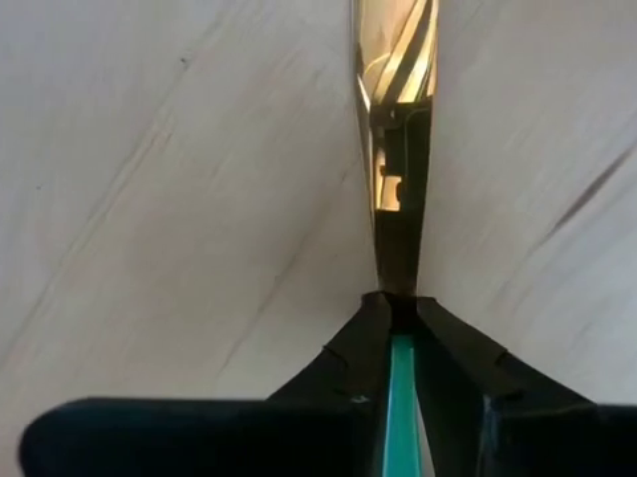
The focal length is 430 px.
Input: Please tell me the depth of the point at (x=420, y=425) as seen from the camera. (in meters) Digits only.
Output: 0.104
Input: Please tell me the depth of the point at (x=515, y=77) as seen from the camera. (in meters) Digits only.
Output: 0.099
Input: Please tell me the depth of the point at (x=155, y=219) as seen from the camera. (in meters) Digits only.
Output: 0.104
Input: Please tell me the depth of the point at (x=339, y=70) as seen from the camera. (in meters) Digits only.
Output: 0.098
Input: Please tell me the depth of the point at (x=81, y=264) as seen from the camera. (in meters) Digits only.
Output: 0.106
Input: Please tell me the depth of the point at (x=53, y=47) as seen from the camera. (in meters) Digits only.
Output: 0.097
